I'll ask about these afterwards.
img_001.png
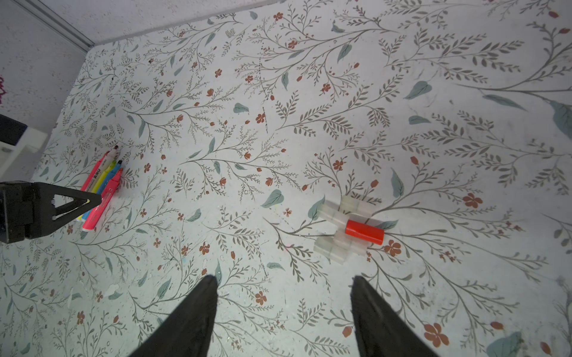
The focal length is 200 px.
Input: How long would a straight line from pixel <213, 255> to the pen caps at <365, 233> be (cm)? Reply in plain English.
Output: About 20.4 centimeters.
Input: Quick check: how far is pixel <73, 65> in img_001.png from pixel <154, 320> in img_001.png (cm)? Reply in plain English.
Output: They're about 75.7 centimeters apart.
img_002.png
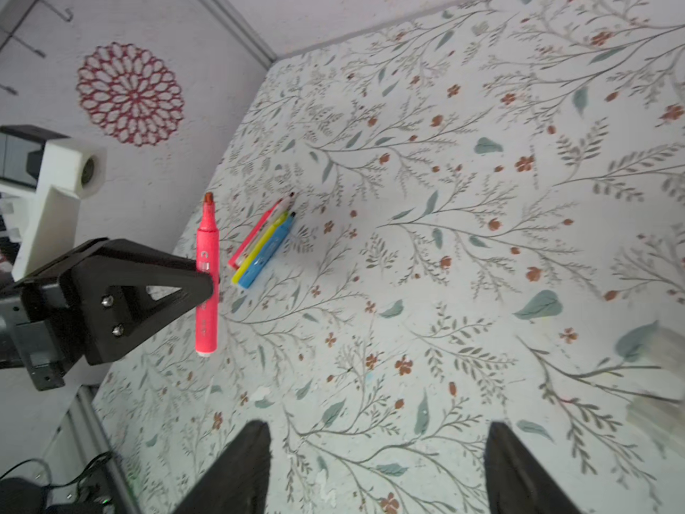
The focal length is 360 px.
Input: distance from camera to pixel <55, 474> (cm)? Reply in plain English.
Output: 65.5 centimeters or so.
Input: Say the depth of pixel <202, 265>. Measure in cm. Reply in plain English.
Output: Roughly 27.0 centimeters from the viewpoint.
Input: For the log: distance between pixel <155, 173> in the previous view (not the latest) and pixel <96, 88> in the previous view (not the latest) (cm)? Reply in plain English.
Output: ~35.3 centimeters
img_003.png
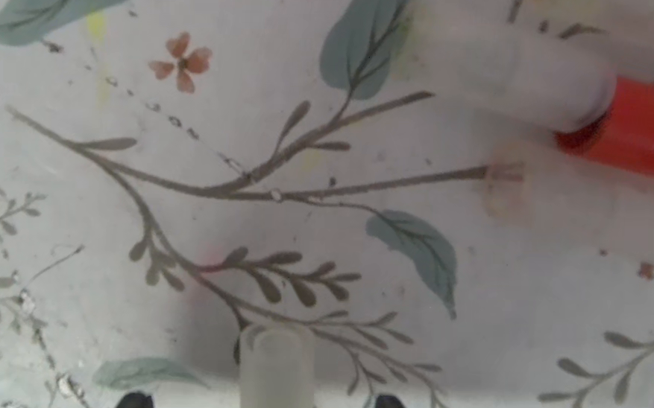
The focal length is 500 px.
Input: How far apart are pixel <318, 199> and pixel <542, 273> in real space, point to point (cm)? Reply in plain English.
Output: My estimate is 5.1 centimeters.
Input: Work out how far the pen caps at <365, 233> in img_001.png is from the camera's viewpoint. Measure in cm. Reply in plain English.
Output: That's 21.5 centimeters.
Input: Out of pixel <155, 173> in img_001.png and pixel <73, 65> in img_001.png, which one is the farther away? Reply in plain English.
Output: Probably pixel <73, 65> in img_001.png.
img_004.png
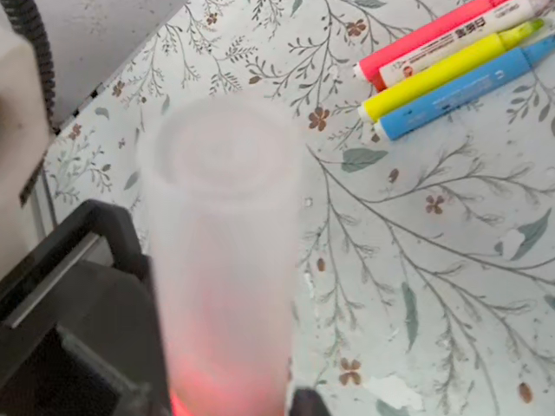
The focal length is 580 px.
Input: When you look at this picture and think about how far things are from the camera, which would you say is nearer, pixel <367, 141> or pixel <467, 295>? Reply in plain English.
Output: Pixel <467, 295> is nearer.
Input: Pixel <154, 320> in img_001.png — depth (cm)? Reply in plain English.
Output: I'd say 28.4 centimeters.
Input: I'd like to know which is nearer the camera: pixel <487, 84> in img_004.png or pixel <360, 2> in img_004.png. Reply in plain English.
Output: Pixel <487, 84> in img_004.png is closer to the camera.
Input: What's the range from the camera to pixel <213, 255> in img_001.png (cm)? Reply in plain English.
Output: Close to 28.1 centimeters.
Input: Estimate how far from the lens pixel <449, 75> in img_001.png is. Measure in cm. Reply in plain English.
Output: It's roughly 24.2 centimeters from the lens.
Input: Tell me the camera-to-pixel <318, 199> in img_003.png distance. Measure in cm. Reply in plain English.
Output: Close to 10.5 centimeters.
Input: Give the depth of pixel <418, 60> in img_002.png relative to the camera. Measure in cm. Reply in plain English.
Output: It's about 46.1 centimeters away.
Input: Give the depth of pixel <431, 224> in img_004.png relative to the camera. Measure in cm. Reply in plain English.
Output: 36.2 centimeters from the camera.
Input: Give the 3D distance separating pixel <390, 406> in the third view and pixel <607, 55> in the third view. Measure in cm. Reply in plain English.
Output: I'd say 7.5 centimeters.
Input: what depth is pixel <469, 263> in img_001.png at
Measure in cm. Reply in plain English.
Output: Somewhere near 19.2 centimeters.
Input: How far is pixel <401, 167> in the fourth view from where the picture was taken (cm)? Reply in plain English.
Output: It's 38.5 centimeters away.
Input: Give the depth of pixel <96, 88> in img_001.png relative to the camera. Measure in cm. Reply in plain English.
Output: 51.1 centimeters, roughly.
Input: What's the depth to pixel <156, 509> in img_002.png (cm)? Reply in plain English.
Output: Maybe 45.4 centimeters.
